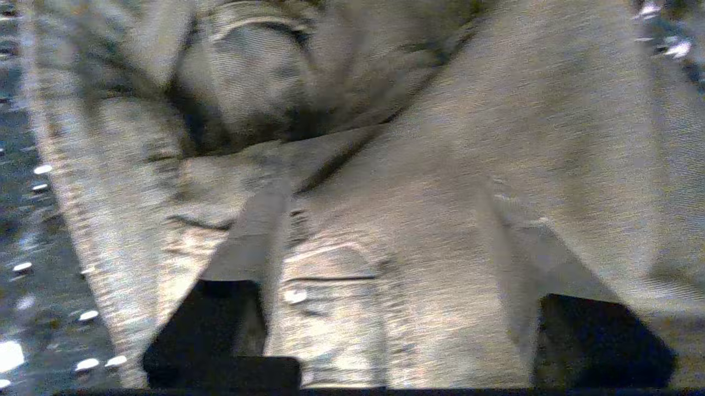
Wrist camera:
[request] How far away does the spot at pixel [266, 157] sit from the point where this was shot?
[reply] ~15 cm
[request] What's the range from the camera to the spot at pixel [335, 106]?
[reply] ~19 cm
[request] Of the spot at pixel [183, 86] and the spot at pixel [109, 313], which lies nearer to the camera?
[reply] the spot at pixel [109, 313]
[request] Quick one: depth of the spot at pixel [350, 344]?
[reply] ~16 cm
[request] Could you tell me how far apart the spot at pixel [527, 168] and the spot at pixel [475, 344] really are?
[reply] ~8 cm
